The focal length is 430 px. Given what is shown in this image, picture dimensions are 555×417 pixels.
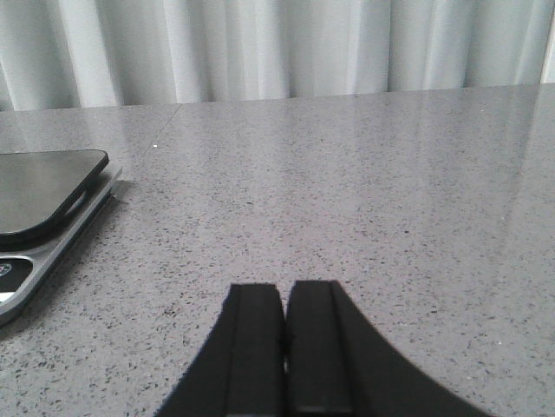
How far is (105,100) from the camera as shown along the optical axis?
68.0 cm

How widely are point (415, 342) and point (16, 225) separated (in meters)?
0.24

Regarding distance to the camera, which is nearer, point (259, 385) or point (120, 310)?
point (259, 385)

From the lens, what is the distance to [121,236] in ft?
1.03

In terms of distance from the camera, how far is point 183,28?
2.082 feet

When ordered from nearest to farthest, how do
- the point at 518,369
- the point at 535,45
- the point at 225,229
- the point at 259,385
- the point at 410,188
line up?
the point at 259,385
the point at 518,369
the point at 225,229
the point at 410,188
the point at 535,45

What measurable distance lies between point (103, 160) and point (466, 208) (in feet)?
0.96

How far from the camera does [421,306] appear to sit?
23.5 cm

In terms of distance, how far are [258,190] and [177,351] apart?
184mm

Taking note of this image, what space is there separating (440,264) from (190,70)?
51.9cm

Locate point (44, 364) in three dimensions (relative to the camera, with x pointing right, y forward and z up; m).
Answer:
(-0.113, 0.211, -0.081)

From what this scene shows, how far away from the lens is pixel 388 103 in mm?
612

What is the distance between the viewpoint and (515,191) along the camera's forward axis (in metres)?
0.35

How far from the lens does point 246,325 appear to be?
0.285 feet

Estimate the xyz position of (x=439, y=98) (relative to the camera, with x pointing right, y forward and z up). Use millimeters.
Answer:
(236, 617, 143)

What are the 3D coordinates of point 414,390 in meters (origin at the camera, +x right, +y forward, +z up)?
(0.021, 0.065, -0.029)

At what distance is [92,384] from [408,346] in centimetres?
15.0

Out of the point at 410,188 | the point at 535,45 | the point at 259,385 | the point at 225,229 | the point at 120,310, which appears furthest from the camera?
the point at 535,45

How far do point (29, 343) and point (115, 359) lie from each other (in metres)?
0.05

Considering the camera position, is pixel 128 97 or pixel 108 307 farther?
pixel 128 97

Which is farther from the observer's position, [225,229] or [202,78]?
[202,78]

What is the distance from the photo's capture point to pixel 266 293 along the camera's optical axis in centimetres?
9.9

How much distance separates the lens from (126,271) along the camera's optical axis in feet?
0.91
